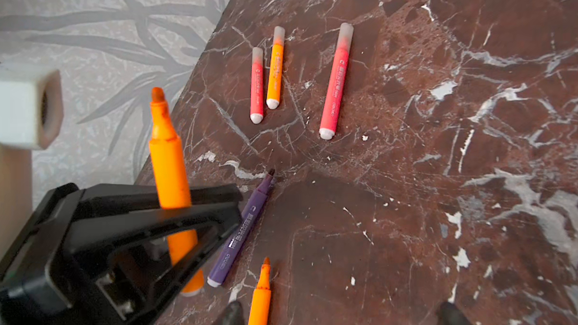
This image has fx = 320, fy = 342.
Question: distance left right from fingers to the purple pen near [256, 202]?
1. right: 7.9 centimetres
2. left: 7.9 centimetres
Answer: 2

Question: Measure the gap from the fingertips to the red-pink pen near [339, 65].
1. 27.8 centimetres
2. 60.4 centimetres
Answer: 1

Question: If we only count the gripper's forward direction, how far is the orange pen near [170, 171] from the fingertips?
1. 8.3 centimetres
2. 12.7 centimetres
Answer: 1

Question: Is the orange pen near [170, 171] left or right of the gripper, and by how much?
1. right: 8.5 centimetres
2. left: 8.5 centimetres
Answer: 2

Question: Ignoring left-right and up-down, how far ahead of the fingers along the tool axis is the purple pen near [256, 202]?
1. 40.2 centimetres
2. 21.0 centimetres
Answer: 2

